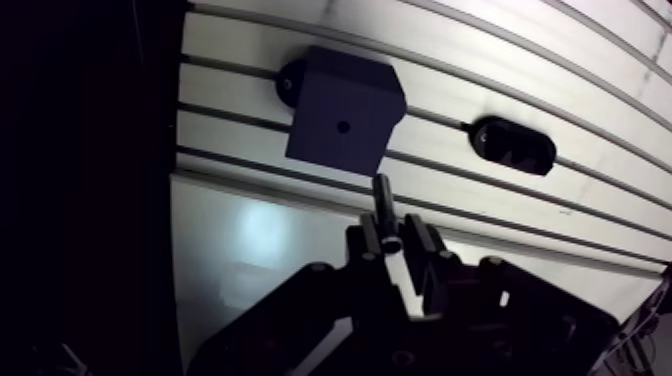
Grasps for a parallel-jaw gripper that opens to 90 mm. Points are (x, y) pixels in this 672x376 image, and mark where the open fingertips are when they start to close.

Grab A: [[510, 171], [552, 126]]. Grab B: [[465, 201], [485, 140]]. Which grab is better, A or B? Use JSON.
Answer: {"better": "A", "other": "slips"}

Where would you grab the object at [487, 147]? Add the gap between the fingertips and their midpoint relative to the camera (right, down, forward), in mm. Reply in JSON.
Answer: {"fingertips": [[500, 173], [522, 109]], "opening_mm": 74, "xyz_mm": [189, -49, 347]}

